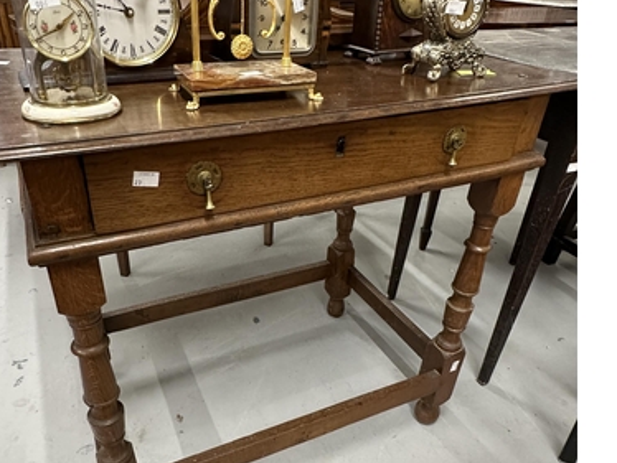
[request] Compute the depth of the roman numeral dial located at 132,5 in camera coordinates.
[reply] 0.854 m
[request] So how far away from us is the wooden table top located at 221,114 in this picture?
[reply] 0.787 m
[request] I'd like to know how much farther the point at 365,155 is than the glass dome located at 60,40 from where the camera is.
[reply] 0.144 m
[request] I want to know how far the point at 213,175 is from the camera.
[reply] 0.786 m
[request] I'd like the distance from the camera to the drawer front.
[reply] 0.842 m
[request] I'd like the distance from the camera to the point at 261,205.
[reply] 0.847 m
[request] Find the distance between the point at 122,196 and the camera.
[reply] 0.754 m
